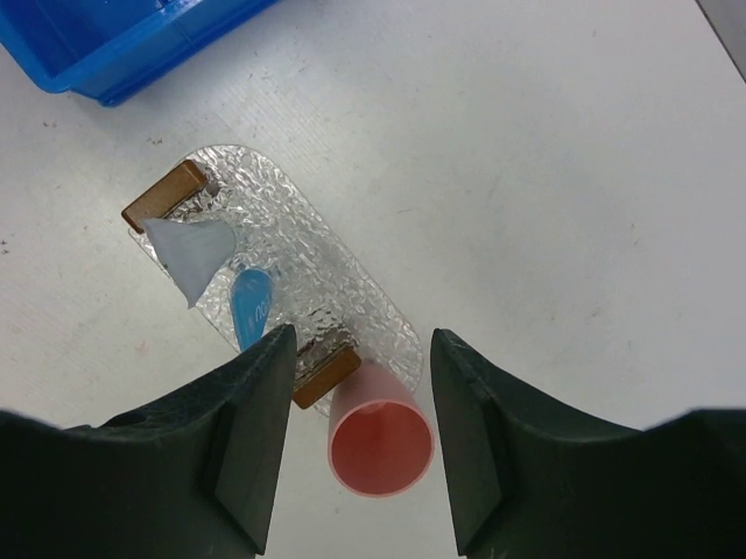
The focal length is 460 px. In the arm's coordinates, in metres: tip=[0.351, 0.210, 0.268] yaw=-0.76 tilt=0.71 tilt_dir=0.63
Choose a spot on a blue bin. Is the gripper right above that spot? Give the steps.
Blue bin: at (101, 49)
Going straight down, the gripper lands at: (322, 247)
Offset right in the picture ≈ -0.138 m
Offset up in the picture ≈ 0.134 m
Picture right, in the arm's axes = (cos(yaw), sin(yaw)) = (cos(-0.76), sin(-0.76)) = (0.725, -0.689)
Picture up, in the arm's axes = (-sin(yaw), cos(yaw)) = (0.689, 0.725)
Move = offset right × picture right + offset up × picture up = -0.138 × (0.725, -0.689) + 0.134 × (0.689, 0.725) = (-0.008, 0.192) m
Goal = tip + move = (0.351, 0.210) + (-0.008, 0.192) = (0.343, 0.402) m
Length of the move = √((-0.008)² + 0.192²) = 0.192 m
Lined up (within 0.02 m)? 0.192 ≥ 0.02, so no
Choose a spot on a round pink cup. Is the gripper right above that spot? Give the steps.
Round pink cup: at (381, 447)
Going straight down, the gripper lands at: (322, 247)
Offset right in the picture ≈ 0.043 m
Offset up in the picture ≈ -0.162 m
Picture right, in the arm's axes = (cos(yaw), sin(yaw)) = (cos(-0.76), sin(-0.76)) = (0.725, -0.689)
Picture up, in the arm's axes = (-sin(yaw), cos(yaw)) = (0.689, 0.725)
Move = offset right × picture right + offset up × picture up = 0.043 × (0.725, -0.689) + (-0.162) × (0.689, 0.725) = (-0.080, -0.147) m
Goal = tip + move = (0.351, 0.210) + (-0.080, -0.147) = (0.271, 0.063) m
Length of the move = √((-0.080)² + (-0.147)²) = 0.167 m
Lined up (within 0.02 m)? 0.167 ≥ 0.02, so no
